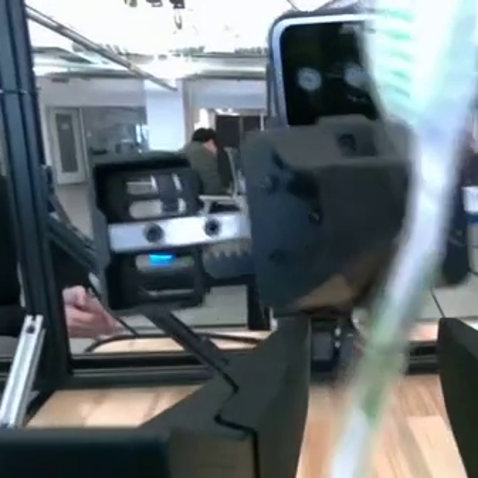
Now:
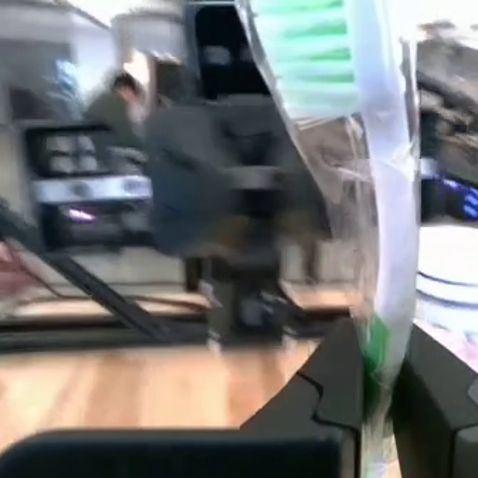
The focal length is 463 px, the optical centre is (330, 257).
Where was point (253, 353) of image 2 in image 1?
[323, 390]
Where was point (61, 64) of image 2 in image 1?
[135, 125]
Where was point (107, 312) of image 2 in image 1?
[181, 349]
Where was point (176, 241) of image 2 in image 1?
moved
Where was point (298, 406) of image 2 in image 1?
on the gripper
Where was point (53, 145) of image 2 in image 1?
moved
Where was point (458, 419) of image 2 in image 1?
on the gripper
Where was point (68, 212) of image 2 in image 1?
moved
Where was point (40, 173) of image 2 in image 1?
moved
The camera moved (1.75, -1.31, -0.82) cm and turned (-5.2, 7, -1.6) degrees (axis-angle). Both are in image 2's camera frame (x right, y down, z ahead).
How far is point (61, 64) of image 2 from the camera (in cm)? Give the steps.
In image 1: (135, 125)
Lens distortion: small
Without the rotation = (135, 125) rotated by (5.2, -7, 1.6) degrees = (61, 61)
Parallax in y = 61 − 64 = -3 px, too small to triangulate
Estimated depth ≈ 446.2 cm
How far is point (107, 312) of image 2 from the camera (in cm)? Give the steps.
In image 1: (181, 349)
Lens distortion: small
Without the rotation = (181, 349) rotated by (5.2, -7, 1.6) degrees = (116, 304)
Parallax in x = 116 − 107 = 9 px, too small to triangulate
Estimated depth ≈ 69.4 cm
